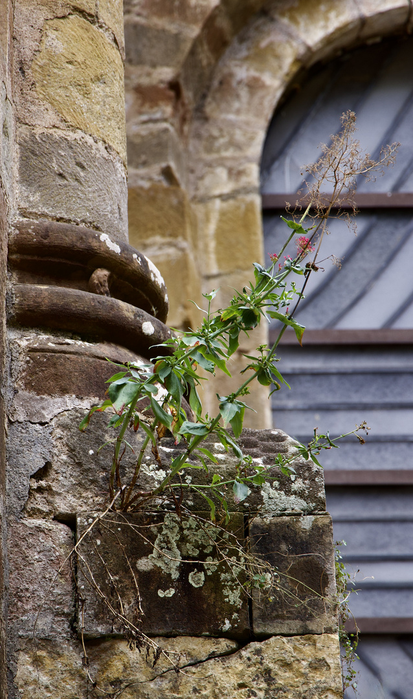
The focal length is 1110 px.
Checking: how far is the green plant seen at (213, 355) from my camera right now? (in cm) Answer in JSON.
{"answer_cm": 188.6}
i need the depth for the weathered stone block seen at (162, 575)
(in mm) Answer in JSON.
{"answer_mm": 1921}
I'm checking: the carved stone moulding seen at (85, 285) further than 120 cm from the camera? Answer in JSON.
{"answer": true}
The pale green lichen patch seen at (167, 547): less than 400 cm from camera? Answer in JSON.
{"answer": true}
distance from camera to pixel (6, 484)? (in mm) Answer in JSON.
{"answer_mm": 1942}
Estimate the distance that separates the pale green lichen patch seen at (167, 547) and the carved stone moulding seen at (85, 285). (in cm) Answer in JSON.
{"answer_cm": 57.7}
